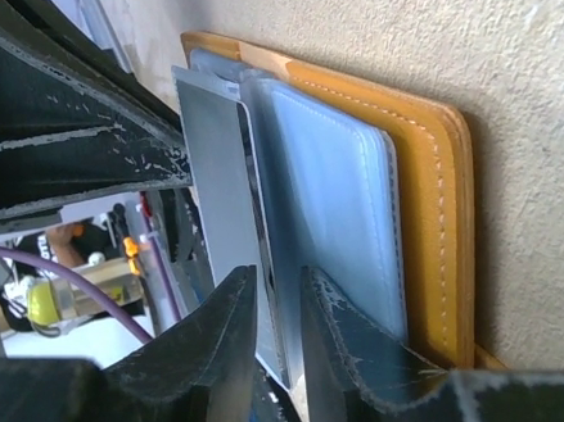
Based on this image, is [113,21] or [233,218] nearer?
[233,218]

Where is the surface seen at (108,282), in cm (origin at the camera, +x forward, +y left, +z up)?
(84.5, 26.0, -10.7)

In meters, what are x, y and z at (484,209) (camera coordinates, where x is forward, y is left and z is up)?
(0.082, -0.030, 0.000)

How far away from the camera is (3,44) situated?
150mm

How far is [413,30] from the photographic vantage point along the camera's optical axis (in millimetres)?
85

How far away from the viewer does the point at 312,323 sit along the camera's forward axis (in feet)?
0.348

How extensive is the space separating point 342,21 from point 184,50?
124mm

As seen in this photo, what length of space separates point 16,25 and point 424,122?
0.126 meters

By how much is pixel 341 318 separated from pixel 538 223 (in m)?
0.041

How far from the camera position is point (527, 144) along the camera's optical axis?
0.070 metres

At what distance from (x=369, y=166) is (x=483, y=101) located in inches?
0.89

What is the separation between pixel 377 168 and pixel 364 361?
3.0 centimetres

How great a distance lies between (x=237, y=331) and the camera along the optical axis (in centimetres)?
9.9

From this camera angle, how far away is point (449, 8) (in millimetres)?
76

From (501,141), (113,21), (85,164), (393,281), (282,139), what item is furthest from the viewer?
(113,21)

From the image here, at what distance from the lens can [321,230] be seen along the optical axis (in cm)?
12.1

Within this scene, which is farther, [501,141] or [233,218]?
[233,218]

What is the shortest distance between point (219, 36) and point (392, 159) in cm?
10.5

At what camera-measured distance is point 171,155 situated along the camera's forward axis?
18.6 cm

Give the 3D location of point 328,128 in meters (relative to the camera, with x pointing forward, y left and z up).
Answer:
(0.103, -0.009, 0.015)

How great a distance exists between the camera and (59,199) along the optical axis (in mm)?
182

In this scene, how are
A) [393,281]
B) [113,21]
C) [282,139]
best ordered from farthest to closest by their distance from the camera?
[113,21] → [282,139] → [393,281]
